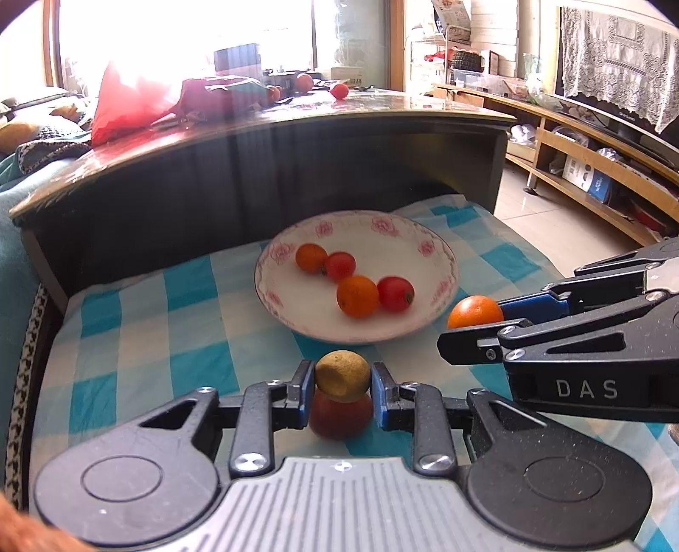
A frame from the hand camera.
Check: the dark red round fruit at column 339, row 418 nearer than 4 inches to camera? No.
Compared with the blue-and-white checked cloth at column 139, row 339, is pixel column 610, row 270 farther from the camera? No.
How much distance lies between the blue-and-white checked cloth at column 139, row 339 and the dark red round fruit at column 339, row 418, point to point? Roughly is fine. 8 inches.
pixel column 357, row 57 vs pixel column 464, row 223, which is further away Pixel column 357, row 57.
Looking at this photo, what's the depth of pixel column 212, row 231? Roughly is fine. 12 inches.
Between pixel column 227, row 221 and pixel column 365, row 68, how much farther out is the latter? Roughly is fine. 76 inches.
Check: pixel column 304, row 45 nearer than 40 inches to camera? No.
